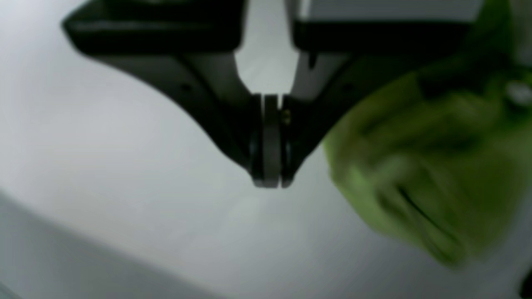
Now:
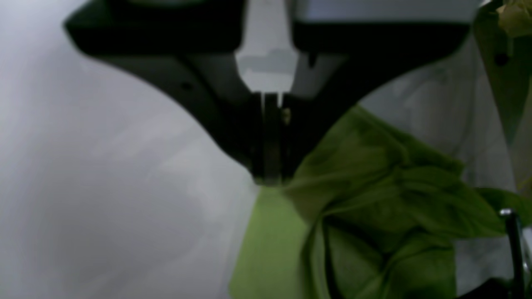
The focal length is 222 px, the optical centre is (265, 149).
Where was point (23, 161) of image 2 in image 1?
[211, 175]
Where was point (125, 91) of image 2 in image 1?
hidden
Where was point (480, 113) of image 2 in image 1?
out of view
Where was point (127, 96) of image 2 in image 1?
hidden
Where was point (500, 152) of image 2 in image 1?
out of view
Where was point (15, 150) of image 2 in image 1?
[203, 169]
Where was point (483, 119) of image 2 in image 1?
out of view
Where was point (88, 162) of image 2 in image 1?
hidden
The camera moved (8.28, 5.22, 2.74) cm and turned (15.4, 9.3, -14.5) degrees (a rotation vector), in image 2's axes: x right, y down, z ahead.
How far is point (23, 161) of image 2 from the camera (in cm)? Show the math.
Same point in image 1: (211, 175)
Lens distortion: small
Without the rotation = (211, 175) rotated by (-15.4, -9.3, 14.5) degrees = (152, 220)
Disparity in x = 152 − 23 = 129 px
Pixels from centre = 152 − 265 = -113 px
Depth = (focal length × move right − pixels from centre × move ahead) / disparity = (222 × 8.28 − (-113) × 2.74) / 129 = (1838.16 − (-309.62)) / 129 = 2147.78 / 129 = 16.6 cm
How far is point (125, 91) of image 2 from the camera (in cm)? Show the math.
Same point in image 1: hidden, so can't triangulate
Depth ≈ 17.5 cm
